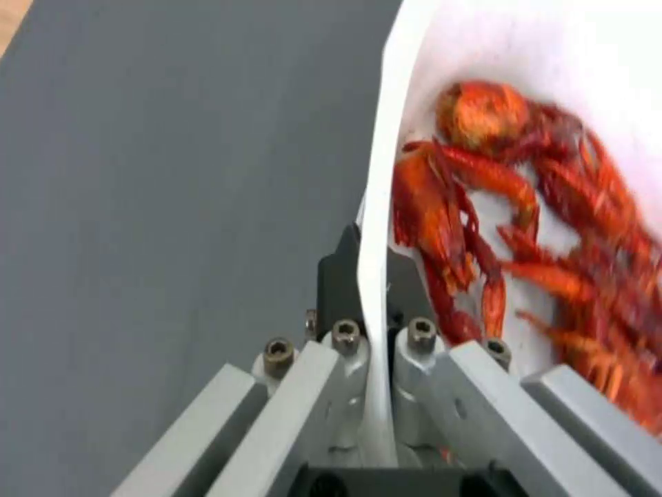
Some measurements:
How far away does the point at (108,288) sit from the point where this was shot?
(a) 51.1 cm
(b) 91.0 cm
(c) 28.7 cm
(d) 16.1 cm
(d) 16.1 cm
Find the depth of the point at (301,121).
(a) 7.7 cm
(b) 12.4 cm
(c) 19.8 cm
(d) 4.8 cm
(c) 19.8 cm
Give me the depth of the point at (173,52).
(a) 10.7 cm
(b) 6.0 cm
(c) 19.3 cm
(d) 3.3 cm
(c) 19.3 cm
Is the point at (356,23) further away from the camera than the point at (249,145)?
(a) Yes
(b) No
(a) Yes
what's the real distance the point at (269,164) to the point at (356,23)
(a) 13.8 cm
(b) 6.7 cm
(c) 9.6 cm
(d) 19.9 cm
(c) 9.6 cm
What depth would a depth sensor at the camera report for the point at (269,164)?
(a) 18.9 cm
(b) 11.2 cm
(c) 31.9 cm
(a) 18.9 cm
